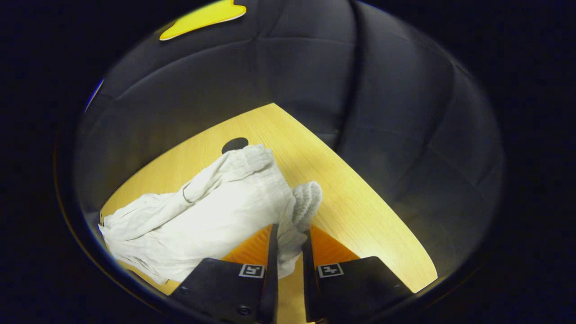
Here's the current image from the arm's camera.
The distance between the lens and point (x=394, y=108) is 25.7 centimetres.
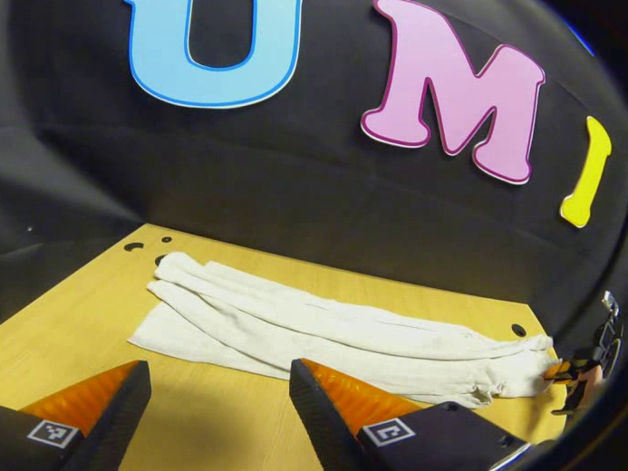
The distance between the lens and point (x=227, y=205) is 53.1 centimetres.
